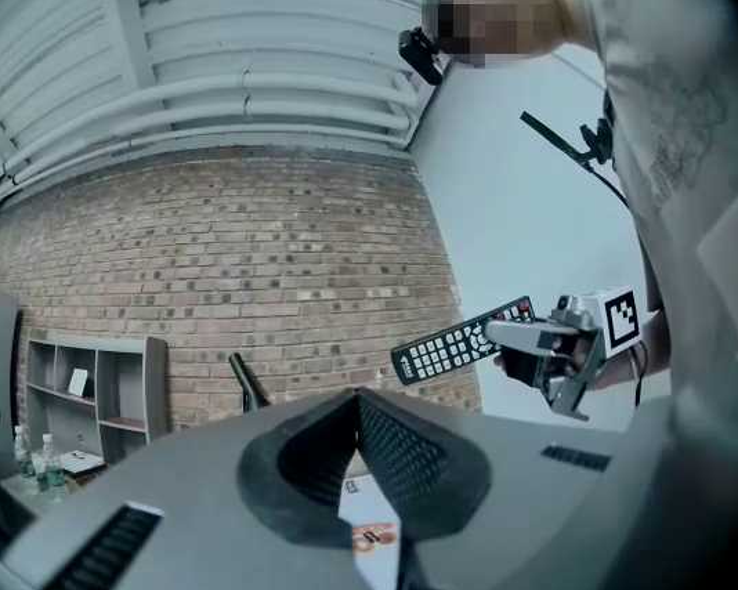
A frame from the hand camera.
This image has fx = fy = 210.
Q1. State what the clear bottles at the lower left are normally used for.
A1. Holding drinks such as water

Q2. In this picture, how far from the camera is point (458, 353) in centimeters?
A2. 24.5 centimeters

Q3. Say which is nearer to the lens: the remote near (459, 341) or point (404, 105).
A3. the remote near (459, 341)

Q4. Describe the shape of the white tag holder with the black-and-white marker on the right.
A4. Boxy, with a square marker face

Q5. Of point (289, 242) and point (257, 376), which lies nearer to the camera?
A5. point (257, 376)

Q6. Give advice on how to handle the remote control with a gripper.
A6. Grip it gently by its side edges so that no buttons are pressed.

